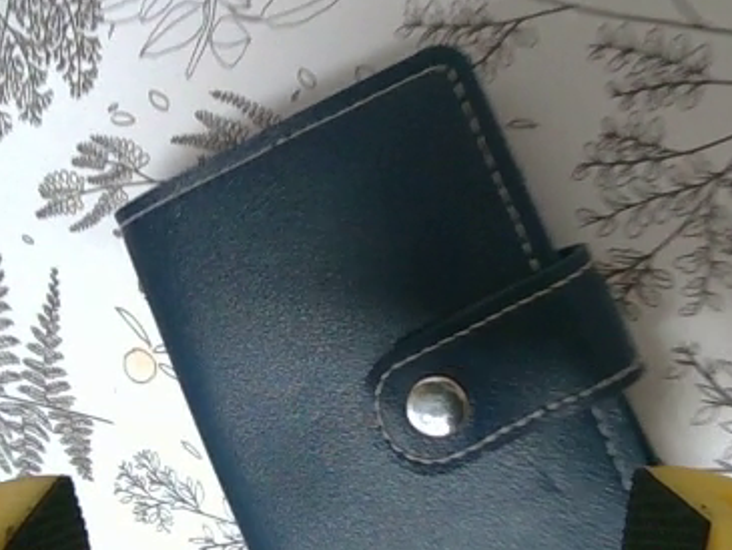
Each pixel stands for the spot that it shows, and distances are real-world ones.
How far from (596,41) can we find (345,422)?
0.078m

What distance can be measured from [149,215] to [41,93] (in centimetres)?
5.3

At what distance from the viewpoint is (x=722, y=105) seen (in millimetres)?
123

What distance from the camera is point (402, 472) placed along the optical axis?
0.137m

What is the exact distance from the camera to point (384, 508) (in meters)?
0.139

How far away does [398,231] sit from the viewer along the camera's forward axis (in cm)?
12.7

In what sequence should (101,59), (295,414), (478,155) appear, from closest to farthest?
(478,155) < (295,414) < (101,59)

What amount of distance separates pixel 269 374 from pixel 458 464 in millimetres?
37

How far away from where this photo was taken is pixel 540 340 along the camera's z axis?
0.121 m

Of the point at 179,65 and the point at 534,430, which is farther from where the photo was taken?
the point at 179,65

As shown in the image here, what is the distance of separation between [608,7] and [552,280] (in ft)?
0.154

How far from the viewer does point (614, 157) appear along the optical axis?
0.131 m

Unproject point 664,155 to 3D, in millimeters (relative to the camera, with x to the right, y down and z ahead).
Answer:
(49, -20, 128)

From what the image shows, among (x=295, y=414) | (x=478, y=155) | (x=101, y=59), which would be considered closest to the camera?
(x=478, y=155)

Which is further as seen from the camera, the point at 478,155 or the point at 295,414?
the point at 295,414

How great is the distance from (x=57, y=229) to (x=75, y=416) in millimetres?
43

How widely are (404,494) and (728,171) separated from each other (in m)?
0.076

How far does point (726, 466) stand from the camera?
132 millimetres

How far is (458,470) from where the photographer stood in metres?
0.133

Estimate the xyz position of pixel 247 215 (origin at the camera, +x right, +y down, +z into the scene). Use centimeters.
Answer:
(-2.1, -1.0, 13.6)

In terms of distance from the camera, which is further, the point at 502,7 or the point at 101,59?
the point at 101,59

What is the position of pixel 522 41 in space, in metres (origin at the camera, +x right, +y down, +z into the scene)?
(0.027, -0.040, 0.133)

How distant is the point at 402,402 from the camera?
0.419 ft
